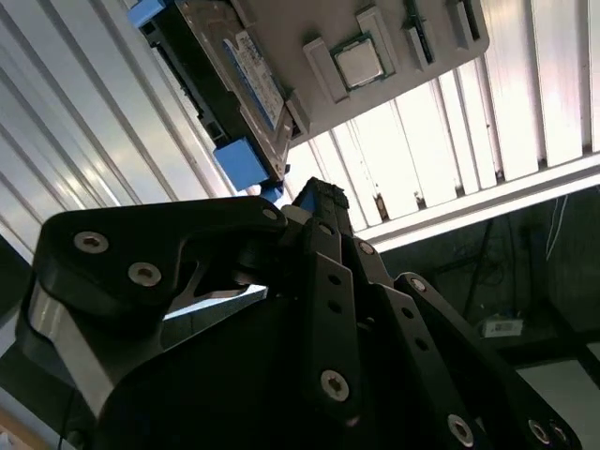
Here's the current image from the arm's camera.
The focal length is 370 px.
what is distance of pixel (x=38, y=359) to the camera
In metres, please. Round it.
Roughly 0.08 m from the viewpoint.

what is distance of pixel (x=552, y=269) to the camera
In metres, please. Round it.
Roughly 1.43 m from the viewpoint.

what is distance of pixel (x=33, y=207) to the camera
In metres, please. Round it.
Roughly 0.41 m from the viewpoint.

what is distance of pixel (x=359, y=114) to the camera
In metres, please. Round it.
Roughly 0.34 m from the viewpoint.

what is distance of pixel (x=449, y=57) to the camera
In metres, please. Round it.
Roughly 0.31 m from the viewpoint.

what is distance of pixel (x=341, y=157) to the camera
In metres, please. Round it.
Roughly 0.36 m from the viewpoint.

How far back from the lens is pixel (x=330, y=389) in metres? Round it.
I'd say 0.07 m.

So how far is pixel (x=449, y=57) from pixel (x=38, y=359) in metres? Round it.
Best guess: 0.34 m.

